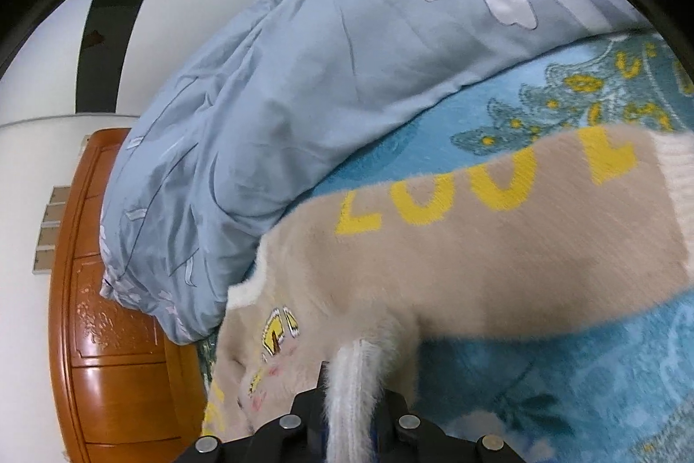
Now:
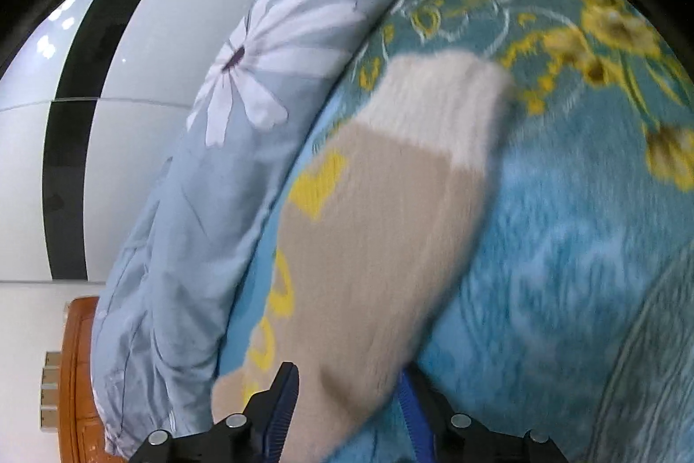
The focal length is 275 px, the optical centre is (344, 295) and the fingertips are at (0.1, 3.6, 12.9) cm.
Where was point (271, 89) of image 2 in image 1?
out of view
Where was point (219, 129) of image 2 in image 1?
out of view
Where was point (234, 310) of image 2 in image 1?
[341, 169]
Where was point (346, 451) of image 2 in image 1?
[484, 363]
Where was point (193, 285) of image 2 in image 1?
[308, 126]
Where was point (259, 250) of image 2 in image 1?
[423, 119]
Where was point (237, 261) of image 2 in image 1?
[387, 119]
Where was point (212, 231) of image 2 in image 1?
[369, 77]
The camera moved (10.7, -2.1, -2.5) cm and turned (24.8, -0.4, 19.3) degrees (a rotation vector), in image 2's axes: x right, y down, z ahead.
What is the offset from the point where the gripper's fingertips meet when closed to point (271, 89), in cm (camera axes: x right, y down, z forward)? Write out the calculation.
Match in image 1: out of view, so can't triangulate
Depth by eye ≈ 15.7 cm
Right of the camera ≈ -5.4 cm
Down from the camera ≈ -15.3 cm
From the fingertips = (right, down, depth) - fingertips = (-5.4, -15.3, 15.7) - (0.1, 3.6, 12.9) = (-5.5, -18.9, 2.8) cm
Between the fingers? no
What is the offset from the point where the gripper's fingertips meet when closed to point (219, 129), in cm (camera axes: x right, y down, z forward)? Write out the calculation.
Match in image 1: out of view, so can't triangulate
Depth by eye ≈ 18.2 cm
Right of the camera ≈ -10.5 cm
Down from the camera ≈ -13.9 cm
From the fingertips = (right, down, depth) - fingertips = (-10.5, -13.9, 18.2) - (0.1, 3.6, 12.9) = (-10.6, -17.5, 5.3) cm
Between the fingers? no
